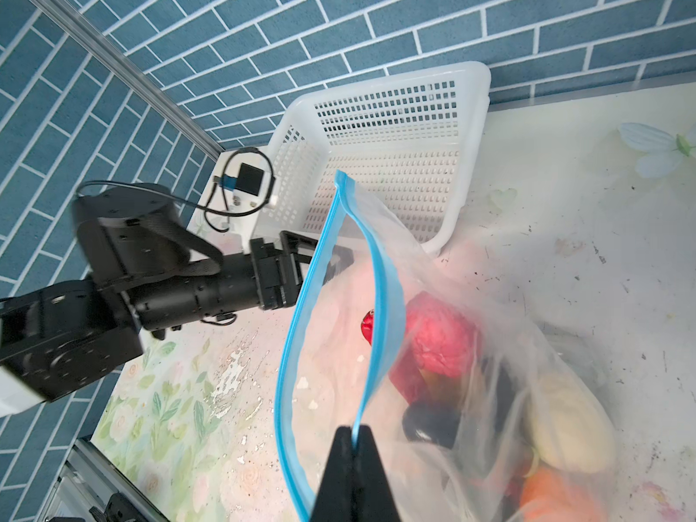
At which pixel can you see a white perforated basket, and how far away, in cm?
(381, 90), 47.2 cm

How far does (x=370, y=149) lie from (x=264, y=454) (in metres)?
0.509

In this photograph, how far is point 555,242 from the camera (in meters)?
0.364

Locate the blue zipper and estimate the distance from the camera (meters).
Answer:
(386, 289), 0.103 meters

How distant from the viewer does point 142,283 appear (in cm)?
23.5

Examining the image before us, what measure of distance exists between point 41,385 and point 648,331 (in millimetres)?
527

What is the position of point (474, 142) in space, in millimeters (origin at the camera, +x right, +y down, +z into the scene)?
(148, -129, 349)

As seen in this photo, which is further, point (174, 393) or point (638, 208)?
point (174, 393)

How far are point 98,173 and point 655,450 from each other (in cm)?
96.6

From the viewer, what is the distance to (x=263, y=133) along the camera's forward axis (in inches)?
29.78

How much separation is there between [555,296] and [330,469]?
36.5 cm

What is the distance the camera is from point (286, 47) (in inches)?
20.77

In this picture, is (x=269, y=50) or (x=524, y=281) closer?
(x=524, y=281)

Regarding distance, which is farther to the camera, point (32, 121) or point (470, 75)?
point (32, 121)

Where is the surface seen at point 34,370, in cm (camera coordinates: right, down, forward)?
(-21.2, 7.0, 19.8)

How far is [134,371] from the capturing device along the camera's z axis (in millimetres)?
636

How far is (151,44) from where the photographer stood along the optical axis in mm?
608

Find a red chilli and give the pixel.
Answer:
[369, 327]

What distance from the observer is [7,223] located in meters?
0.538

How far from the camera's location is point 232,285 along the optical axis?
273 mm
